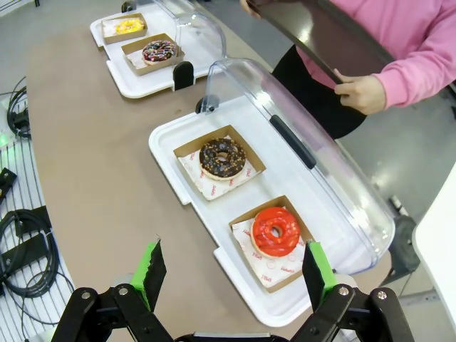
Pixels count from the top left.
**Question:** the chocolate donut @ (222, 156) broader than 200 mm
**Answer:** no

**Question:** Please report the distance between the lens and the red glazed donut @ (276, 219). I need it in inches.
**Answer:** 18.0 in

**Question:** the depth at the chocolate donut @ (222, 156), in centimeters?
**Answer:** 51.0 cm

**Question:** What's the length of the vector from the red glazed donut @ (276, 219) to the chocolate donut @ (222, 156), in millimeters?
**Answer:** 161 mm

